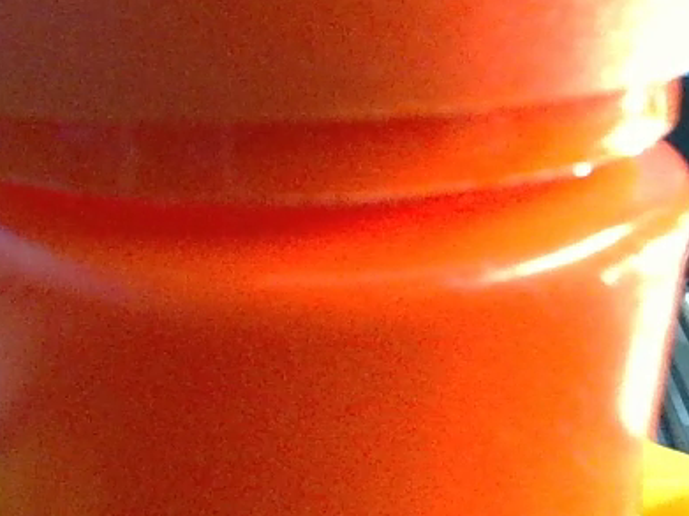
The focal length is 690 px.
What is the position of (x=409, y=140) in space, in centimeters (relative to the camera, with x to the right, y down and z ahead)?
(0.4, -0.8, 4.5)

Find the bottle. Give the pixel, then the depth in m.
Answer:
(305, 213), 0.045 m

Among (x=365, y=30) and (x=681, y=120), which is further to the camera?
(x=681, y=120)

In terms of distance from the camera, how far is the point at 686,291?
682 millimetres

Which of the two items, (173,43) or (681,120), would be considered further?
(681,120)

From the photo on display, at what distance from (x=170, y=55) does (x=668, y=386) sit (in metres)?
0.598

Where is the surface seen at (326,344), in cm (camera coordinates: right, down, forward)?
(-0.1, 0.5, 4.4)

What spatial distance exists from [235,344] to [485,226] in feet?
0.061

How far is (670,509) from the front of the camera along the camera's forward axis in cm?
7.1

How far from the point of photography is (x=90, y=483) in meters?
0.050

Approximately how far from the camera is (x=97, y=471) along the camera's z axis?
4.9 centimetres

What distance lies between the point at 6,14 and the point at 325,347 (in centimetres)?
3.0

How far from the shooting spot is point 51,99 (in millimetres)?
44

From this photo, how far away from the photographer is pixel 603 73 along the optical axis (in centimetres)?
4.7

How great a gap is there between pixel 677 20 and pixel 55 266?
0.047 m

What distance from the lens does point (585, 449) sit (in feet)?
0.177

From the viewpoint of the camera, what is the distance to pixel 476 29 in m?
0.043

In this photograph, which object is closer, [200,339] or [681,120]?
[200,339]
